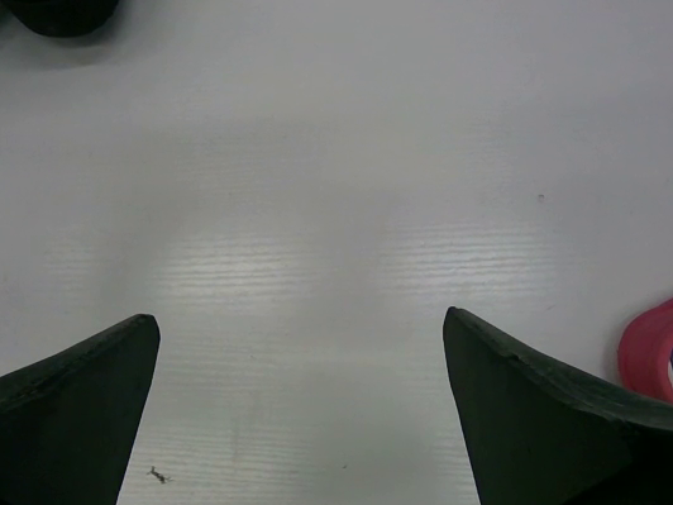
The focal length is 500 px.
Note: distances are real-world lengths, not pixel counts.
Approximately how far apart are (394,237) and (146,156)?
0.17 m

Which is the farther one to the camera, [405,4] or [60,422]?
[405,4]

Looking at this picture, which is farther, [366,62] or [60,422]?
[366,62]

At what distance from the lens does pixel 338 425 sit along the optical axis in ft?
0.98

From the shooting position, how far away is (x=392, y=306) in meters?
0.31

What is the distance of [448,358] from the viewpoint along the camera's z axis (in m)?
0.14

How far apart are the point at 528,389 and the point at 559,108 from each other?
28.0 centimetres

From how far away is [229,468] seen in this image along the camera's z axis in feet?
0.98

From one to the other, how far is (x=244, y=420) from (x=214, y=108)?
0.20 meters

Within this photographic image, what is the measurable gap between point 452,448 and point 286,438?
98 mm

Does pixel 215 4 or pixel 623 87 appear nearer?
pixel 623 87

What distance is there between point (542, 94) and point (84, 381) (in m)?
0.32

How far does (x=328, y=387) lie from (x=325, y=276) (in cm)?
6.8

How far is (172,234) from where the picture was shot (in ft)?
1.06

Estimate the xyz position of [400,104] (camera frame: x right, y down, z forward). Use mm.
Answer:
(41, -96, 329)

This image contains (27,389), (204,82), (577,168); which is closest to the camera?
(27,389)

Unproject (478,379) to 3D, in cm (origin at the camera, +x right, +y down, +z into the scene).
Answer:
(3.4, 3.0, 11.9)

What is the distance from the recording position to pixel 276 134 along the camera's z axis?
1.083 feet

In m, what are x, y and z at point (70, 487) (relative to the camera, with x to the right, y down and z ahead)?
(-0.052, 0.046, 0.094)

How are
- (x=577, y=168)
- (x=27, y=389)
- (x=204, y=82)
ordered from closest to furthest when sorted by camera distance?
1. (x=27, y=389)
2. (x=577, y=168)
3. (x=204, y=82)

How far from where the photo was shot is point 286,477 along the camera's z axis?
0.29 metres

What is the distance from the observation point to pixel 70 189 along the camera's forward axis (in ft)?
1.09

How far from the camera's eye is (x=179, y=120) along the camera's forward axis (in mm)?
335
